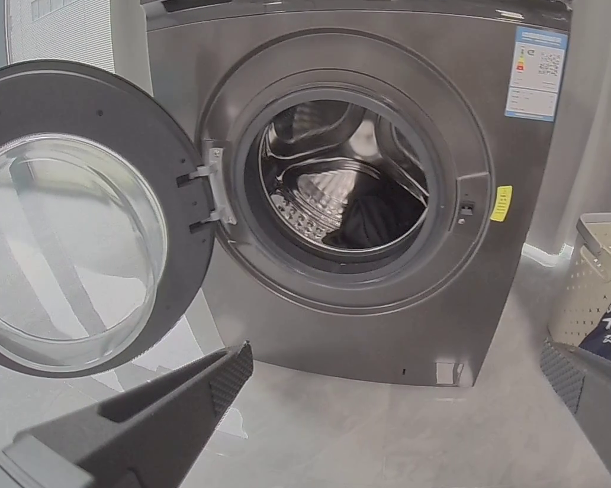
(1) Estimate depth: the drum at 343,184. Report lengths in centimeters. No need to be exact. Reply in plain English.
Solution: From the viewpoint of this photo, the drum at 343,184 is 74 centimeters away.
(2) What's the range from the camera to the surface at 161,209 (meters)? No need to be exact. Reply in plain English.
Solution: The surface at 161,209 appears at a camera distance of 0.43 meters.
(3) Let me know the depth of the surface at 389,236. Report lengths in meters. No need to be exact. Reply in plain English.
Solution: In camera coordinates, the surface at 389,236 has a depth of 0.63 meters.
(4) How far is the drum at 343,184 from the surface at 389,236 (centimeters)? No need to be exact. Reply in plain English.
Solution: From the drum at 343,184 to the surface at 389,236 it is 19 centimeters.
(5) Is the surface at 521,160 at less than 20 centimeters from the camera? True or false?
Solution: false
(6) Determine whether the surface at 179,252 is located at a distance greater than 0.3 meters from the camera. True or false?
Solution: true
